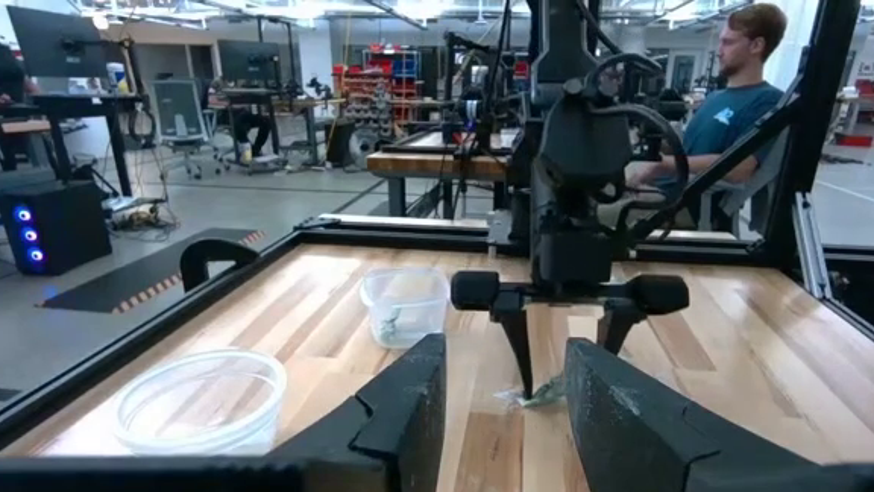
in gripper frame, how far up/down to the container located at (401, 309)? down 13.0cm
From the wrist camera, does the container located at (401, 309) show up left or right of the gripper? left
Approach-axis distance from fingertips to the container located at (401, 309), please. 32.9cm
